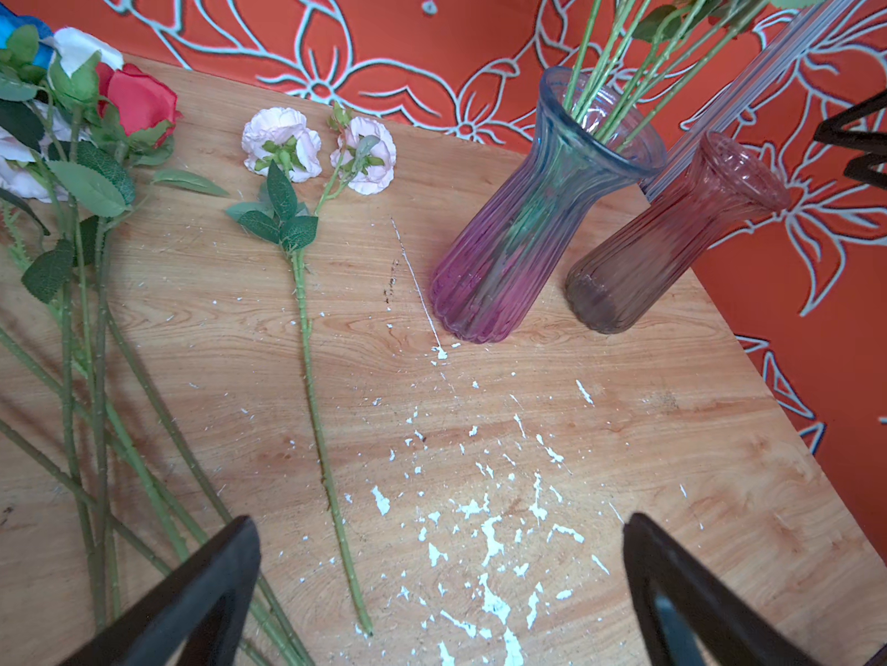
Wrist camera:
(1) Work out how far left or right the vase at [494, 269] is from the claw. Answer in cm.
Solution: 5.2 centimeters to the right
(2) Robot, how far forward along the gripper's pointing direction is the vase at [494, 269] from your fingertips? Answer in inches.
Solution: roughly 10.0 inches
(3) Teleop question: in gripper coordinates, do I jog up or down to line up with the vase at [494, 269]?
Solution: down
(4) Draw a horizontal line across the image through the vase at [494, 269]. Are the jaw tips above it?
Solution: no
